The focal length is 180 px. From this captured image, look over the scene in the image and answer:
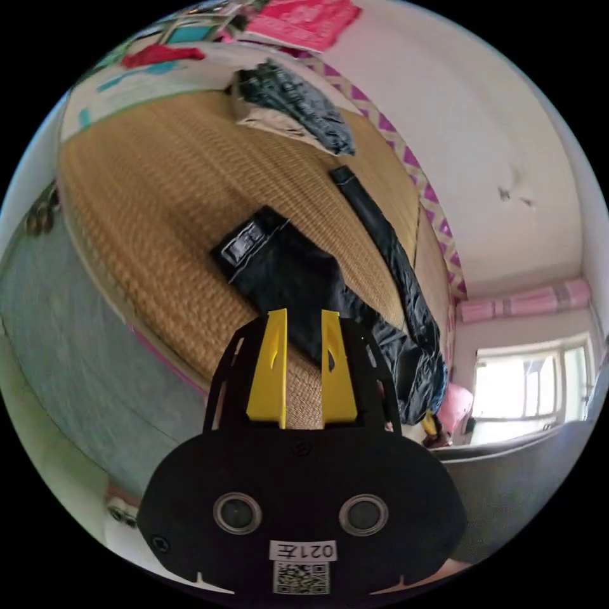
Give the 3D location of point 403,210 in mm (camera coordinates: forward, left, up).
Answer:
(757, -503, 507)

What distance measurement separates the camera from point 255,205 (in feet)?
0.787

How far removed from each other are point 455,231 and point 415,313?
1.509 meters

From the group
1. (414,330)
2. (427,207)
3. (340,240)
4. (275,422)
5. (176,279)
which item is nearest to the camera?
(275,422)

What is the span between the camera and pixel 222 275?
202 millimetres

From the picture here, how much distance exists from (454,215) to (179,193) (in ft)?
6.588

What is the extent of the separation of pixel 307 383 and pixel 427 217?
6.096ft

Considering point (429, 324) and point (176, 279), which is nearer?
point (176, 279)

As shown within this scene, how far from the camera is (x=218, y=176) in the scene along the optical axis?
0.673ft

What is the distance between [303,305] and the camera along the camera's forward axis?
0.262m

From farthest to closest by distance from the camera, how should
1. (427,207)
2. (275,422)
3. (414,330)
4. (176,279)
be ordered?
1. (427,207)
2. (414,330)
3. (176,279)
4. (275,422)

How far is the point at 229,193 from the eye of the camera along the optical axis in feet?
0.708

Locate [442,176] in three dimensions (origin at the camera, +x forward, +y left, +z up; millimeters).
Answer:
(1011, -1192, 1166)

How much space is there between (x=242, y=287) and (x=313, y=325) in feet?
0.381

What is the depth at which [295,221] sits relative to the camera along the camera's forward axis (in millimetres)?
286

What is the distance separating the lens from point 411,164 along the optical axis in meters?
1.085

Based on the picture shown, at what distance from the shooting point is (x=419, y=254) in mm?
790

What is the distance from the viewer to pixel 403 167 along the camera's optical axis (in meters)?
1.111

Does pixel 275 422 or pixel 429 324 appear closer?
pixel 275 422

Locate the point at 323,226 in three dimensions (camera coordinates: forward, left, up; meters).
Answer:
(0.327, -0.034, 0.163)

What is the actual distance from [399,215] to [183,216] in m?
0.839

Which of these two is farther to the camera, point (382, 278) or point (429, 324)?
point (429, 324)

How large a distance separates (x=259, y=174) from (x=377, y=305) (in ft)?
1.222
